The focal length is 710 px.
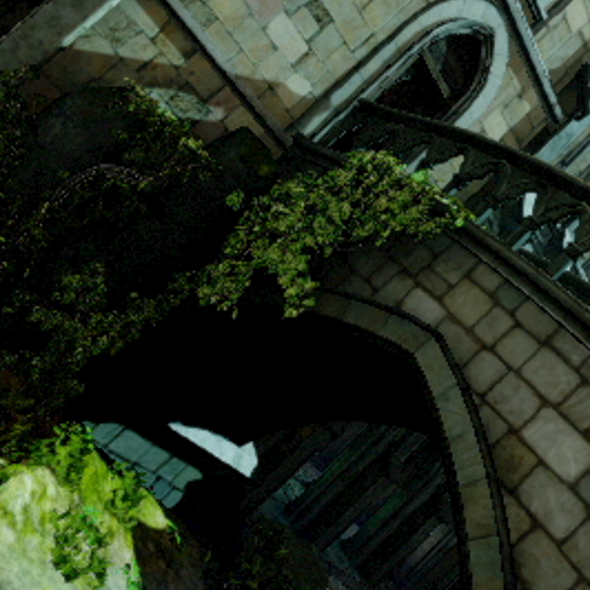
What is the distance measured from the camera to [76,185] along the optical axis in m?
9.17

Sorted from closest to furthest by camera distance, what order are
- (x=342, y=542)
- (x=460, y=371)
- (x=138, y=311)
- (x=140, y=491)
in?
1. (x=460, y=371)
2. (x=138, y=311)
3. (x=140, y=491)
4. (x=342, y=542)

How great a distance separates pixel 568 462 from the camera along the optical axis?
6387 mm

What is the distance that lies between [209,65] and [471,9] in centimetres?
464

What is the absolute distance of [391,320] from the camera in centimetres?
818

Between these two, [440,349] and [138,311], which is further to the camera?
[138,311]

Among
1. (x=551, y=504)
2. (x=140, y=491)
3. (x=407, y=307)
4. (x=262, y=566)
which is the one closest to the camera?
(x=551, y=504)

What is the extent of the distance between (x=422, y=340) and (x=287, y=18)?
5.33 metres

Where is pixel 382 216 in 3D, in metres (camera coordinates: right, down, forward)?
(1.12, -1.03, 8.74)

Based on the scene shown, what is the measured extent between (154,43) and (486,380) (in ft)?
20.4

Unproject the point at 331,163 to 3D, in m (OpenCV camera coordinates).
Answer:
(0.57, -2.01, 10.33)

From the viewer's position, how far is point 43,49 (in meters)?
8.80

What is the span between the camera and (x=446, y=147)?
9579 millimetres

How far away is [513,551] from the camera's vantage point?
6.29 m

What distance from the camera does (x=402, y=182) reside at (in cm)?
904

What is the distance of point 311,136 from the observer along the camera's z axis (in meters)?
11.3

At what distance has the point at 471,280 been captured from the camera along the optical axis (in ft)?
26.2

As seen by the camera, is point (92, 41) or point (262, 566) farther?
point (262, 566)

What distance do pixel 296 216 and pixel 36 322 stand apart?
3.63m

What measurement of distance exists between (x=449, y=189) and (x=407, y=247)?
3.49ft

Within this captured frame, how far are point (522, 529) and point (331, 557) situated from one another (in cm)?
1471

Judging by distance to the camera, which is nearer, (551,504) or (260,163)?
(551,504)

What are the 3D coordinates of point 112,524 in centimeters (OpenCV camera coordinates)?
(-263, 326, 1111)
